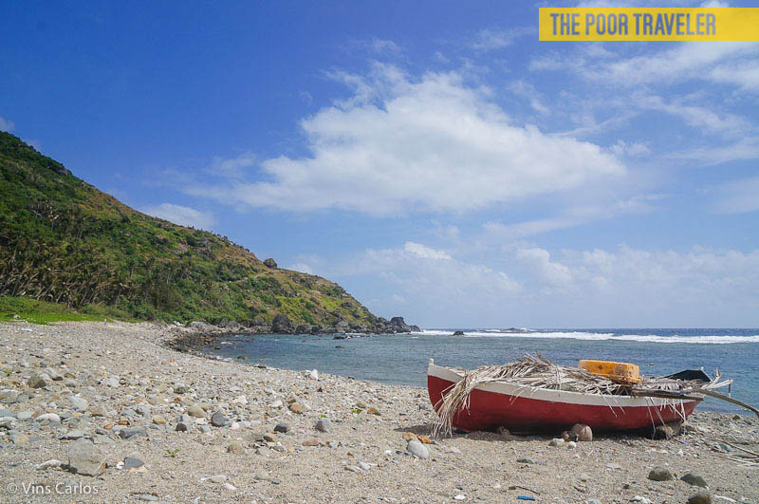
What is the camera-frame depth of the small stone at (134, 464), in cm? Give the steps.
Opposite edges: (122, 464), (144, 463)
Real span parallel to the image plane ≈ 29.1 cm
Apparent span = √((144 − 122)² + (464 − 463)²) = 22 px
Focal length ≈ 440 px
Distance = focal length × real span / apparent span = 440 × 29.1 / 22 = 582.0 cm
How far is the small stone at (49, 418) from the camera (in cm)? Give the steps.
Opposite edges: (35, 418), (60, 418)
Real span parallel to the image plane ≈ 39.1 cm
Apparent span = 60 − 35 = 25 px
Distance = focal length × real span / apparent span = 440 × 39.1 / 25 = 688.2 cm
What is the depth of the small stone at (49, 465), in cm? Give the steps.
Opposite edges: (35, 465), (61, 463)
Real span parallel to the image plane ≈ 30.2 cm
Apparent span = √((61 − 35)² + (465 − 463)²) = 26 px
Distance = focal length × real span / apparent span = 440 × 30.2 / 26 = 511.1 cm
